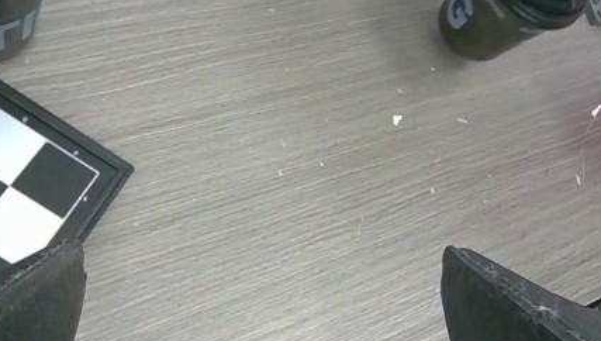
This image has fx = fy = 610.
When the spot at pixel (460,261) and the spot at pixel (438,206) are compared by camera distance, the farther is the spot at pixel (438,206).
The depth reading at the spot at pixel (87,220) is 34 centimeters.
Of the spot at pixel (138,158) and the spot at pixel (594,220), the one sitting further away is the spot at pixel (594,220).
